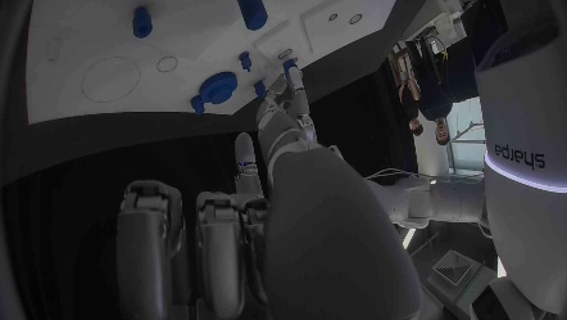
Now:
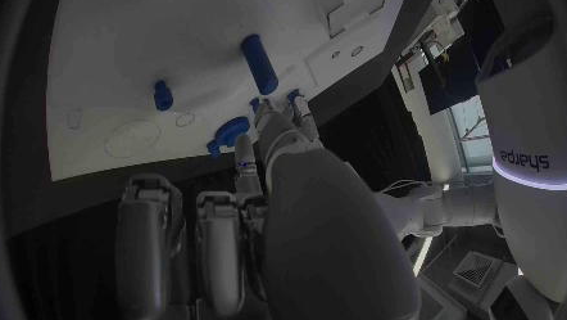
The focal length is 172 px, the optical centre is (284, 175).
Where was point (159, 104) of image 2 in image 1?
[137, 30]
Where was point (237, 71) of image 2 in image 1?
[226, 10]
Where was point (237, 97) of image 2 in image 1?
[225, 44]
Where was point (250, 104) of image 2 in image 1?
[239, 59]
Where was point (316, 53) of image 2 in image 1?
[312, 10]
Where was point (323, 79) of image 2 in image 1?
[318, 44]
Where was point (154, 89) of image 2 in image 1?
[133, 14]
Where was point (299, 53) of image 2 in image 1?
[294, 7]
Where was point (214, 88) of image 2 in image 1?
[200, 26]
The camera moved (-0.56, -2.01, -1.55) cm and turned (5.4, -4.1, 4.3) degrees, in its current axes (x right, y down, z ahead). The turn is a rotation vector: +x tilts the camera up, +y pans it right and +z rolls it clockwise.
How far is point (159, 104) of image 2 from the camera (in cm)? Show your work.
In image 1: (137, 30)
Lens distortion: too large to triangulate
Depth ≈ 9.6 cm
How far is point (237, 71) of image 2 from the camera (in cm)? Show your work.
In image 1: (226, 10)
Lens distortion: too large to triangulate
Depth ≈ 14.1 cm
